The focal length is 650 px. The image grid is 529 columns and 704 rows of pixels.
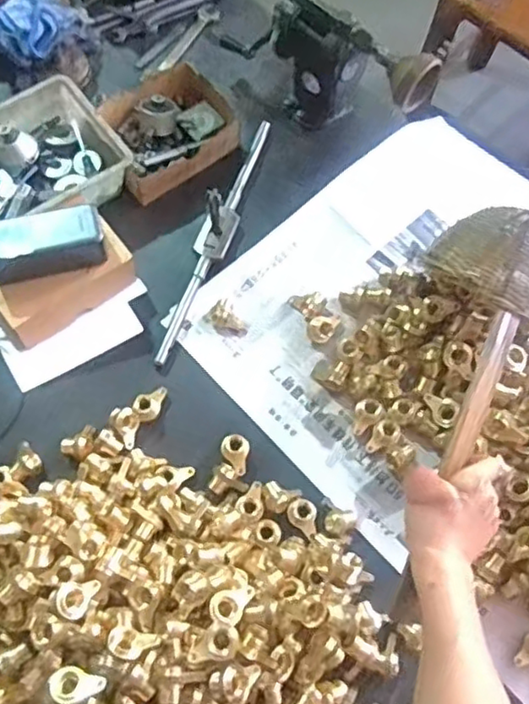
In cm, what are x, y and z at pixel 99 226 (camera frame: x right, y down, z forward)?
(-18.5, -14.1, 72.7)

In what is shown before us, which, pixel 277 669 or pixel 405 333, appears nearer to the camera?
pixel 277 669

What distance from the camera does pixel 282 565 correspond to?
63.8cm

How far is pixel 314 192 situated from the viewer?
87.6 cm

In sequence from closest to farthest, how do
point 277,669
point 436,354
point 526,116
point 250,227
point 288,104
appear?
point 277,669, point 436,354, point 250,227, point 288,104, point 526,116

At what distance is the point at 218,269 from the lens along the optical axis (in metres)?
0.823

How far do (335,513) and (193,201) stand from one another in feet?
1.517

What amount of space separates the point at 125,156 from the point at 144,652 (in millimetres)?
580

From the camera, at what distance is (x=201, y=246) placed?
0.830m

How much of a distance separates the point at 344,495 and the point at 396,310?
0.751 feet

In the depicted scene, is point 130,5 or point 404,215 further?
point 130,5

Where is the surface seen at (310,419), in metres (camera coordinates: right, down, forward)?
(0.054, 0.080, 0.757)

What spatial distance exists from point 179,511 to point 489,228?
440mm

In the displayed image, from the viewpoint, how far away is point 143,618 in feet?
1.918

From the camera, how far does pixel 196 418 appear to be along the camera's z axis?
754mm

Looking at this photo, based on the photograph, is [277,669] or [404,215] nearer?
[277,669]

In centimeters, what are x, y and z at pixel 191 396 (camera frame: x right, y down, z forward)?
(-8.7, 5.3, 76.4)

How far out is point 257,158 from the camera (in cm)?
89.2

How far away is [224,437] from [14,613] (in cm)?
27.7

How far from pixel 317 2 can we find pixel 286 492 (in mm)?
571

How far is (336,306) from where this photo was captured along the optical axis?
0.803 meters

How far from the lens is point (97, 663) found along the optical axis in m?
0.567

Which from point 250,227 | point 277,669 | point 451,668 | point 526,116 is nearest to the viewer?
point 451,668
